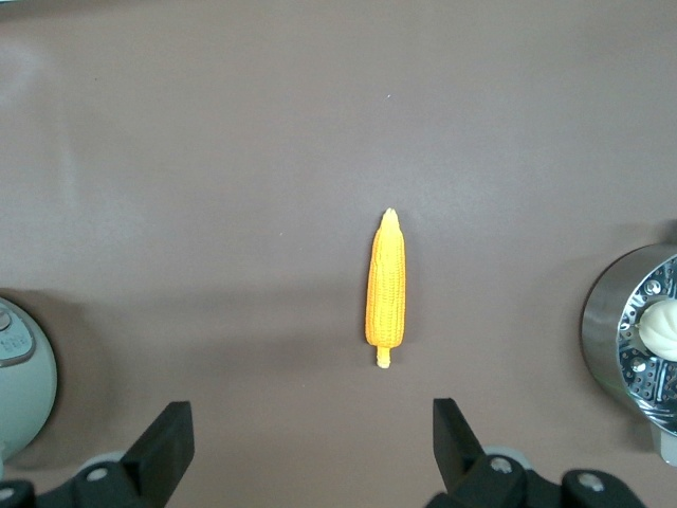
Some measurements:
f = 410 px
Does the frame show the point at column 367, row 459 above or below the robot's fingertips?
below
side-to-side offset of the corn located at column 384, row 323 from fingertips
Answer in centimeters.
right: 6.9cm
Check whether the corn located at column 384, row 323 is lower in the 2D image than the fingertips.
no
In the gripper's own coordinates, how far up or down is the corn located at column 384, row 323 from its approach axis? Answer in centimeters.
down: 6.8cm
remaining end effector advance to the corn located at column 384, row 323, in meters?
about 0.353m
